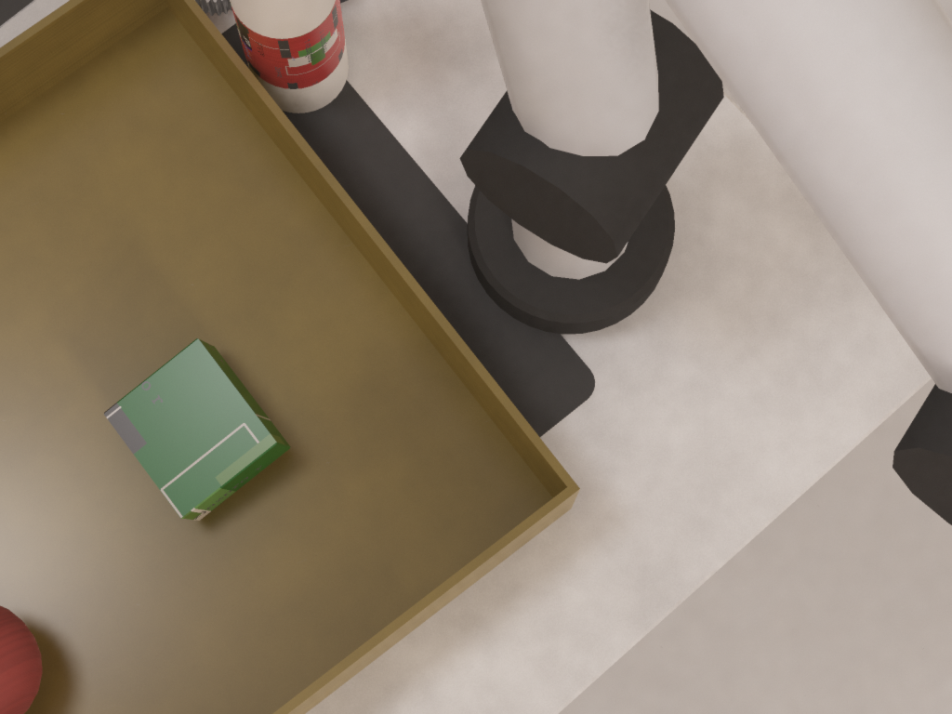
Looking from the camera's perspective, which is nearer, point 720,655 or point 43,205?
point 43,205

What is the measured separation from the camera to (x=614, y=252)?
2.940ft

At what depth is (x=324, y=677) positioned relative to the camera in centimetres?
96.8

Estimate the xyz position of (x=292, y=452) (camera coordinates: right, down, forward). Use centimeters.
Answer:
(-10.7, 5.5, 106.8)

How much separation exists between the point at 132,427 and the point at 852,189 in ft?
1.80

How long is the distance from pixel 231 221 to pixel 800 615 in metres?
0.84

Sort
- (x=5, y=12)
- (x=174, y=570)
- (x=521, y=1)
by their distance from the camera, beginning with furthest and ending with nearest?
(x=5, y=12), (x=174, y=570), (x=521, y=1)

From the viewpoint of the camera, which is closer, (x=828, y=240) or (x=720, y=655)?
(x=828, y=240)

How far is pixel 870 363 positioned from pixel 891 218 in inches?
19.88

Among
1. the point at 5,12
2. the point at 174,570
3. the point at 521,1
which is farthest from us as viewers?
the point at 5,12

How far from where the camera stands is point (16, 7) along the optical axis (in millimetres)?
1708

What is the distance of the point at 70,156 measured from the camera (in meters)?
1.11

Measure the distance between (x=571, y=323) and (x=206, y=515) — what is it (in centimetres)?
23.8

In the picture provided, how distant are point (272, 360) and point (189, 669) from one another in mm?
185

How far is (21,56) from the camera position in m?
1.06

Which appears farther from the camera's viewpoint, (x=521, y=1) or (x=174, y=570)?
(x=174, y=570)

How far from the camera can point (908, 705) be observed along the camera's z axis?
1708 millimetres

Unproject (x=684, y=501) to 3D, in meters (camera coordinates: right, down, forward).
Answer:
(0.121, 0.084, 1.067)

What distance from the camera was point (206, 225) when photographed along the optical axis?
1098 mm

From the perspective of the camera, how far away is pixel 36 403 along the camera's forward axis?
3.516 feet

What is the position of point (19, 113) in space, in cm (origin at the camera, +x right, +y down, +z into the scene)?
(-27.7, -14.7, 111.2)

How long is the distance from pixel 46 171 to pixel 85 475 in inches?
7.39

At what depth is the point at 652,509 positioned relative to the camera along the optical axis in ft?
3.50
